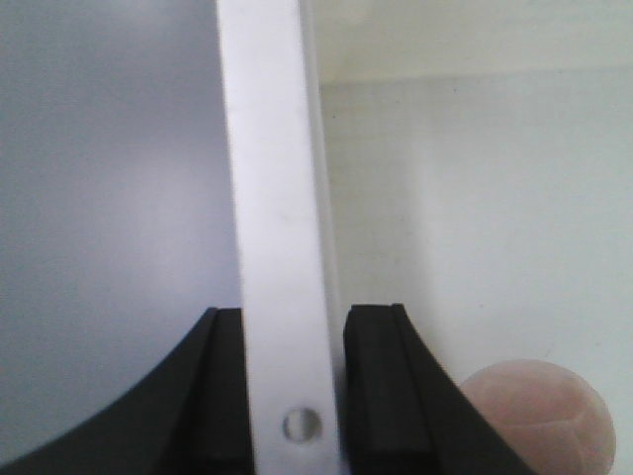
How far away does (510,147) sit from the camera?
32.5 cm

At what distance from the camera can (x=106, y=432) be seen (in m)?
0.070

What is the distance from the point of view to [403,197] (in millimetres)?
314

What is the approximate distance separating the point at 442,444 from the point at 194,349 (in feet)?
0.155

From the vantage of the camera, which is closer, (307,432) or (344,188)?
(307,432)

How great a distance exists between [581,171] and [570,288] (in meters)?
0.079

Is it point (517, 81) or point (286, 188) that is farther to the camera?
point (517, 81)

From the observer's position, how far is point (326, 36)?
24.3 cm

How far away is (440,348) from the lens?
285mm

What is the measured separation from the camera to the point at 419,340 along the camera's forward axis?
97mm

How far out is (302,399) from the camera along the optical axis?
7.8 cm

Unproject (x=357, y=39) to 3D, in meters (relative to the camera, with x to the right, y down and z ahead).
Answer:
(0.027, -0.092, 0.256)

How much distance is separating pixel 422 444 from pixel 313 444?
17 mm

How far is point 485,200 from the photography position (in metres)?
0.316

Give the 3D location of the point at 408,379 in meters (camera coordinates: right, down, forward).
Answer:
(0.018, 0.028, 0.085)

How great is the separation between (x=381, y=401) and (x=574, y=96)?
327 mm

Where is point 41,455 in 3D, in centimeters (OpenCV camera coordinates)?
(-3.5, 3.2, 6.5)

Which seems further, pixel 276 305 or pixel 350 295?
pixel 350 295

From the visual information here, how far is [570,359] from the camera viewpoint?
27.7cm

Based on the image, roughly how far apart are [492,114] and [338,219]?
12.3 centimetres

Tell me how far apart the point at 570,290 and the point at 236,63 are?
28.6cm
